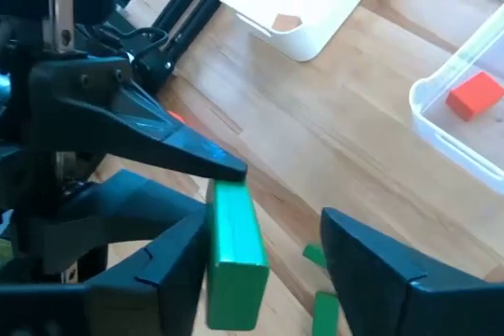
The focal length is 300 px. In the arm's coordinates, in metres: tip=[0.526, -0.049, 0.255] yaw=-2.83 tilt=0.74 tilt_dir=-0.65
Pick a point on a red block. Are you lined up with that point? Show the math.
Red block: pixel (476, 95)
Going straight down, the gripper lands at: (268, 221)
Offset right in the picture ≈ 0.119 m
Offset up in the picture ≈ 0.128 m
Picture right, in the arm's axes = (cos(yaw), sin(yaw)) = (cos(-2.83), sin(-2.83)) = (-0.952, -0.307)
Picture up, in the arm's axes = (-sin(yaw), cos(yaw)) = (0.307, -0.952)
Move = offset right × picture right + offset up × picture up = 0.119 × (-0.952, -0.307) + 0.128 × (0.307, -0.952) = (-0.074, -0.158) m
New position = tip + move = (0.526, -0.049) + (-0.074, -0.158) = (0.452, -0.207) m
Length of the move = √((-0.074)² + (-0.158)²) = 0.174 m
Lined up (within 0.02 m)? 0.174 ≥ 0.02, so no
